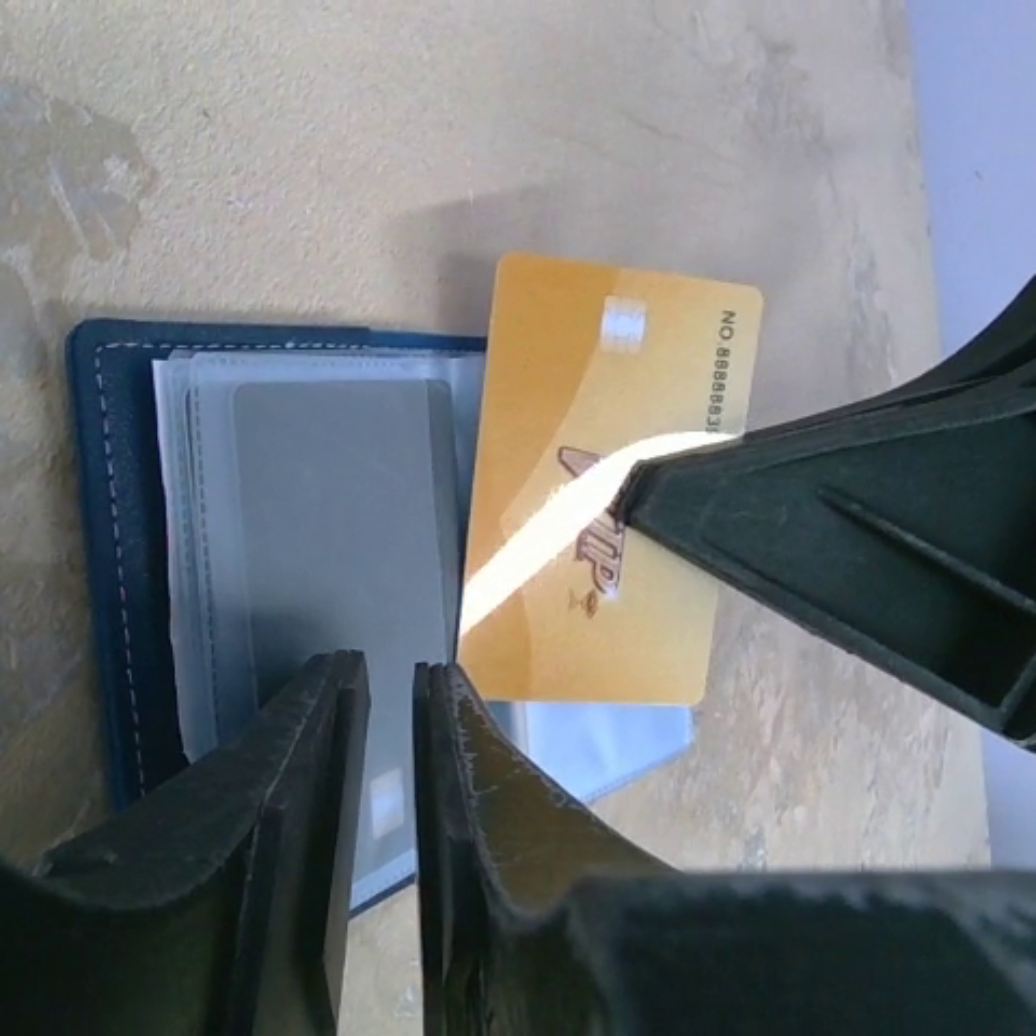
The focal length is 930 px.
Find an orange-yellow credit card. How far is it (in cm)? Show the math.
Pixel: (620, 344)
Edges: (571, 700), (632, 271)
Apparent size = √((632 - 571)² + (700 - 271)²) = 433 px
Physical size ≈ 8.4 cm
Depth = focal length × physical size / apparent size = 930 × 8.4 / 433 = 18.0 cm
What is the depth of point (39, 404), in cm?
12.8
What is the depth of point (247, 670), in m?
0.144
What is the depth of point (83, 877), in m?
0.065
